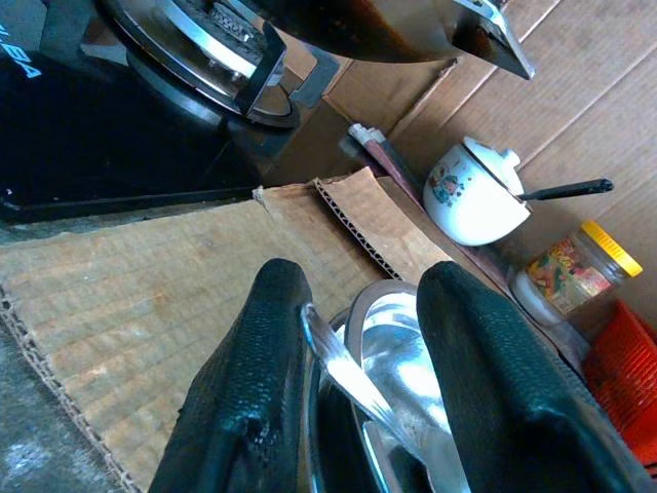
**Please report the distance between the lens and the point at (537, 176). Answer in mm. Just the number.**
518

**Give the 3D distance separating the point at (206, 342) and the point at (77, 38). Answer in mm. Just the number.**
206

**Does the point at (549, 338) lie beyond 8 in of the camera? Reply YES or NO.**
YES

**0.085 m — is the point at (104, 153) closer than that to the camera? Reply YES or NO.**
NO

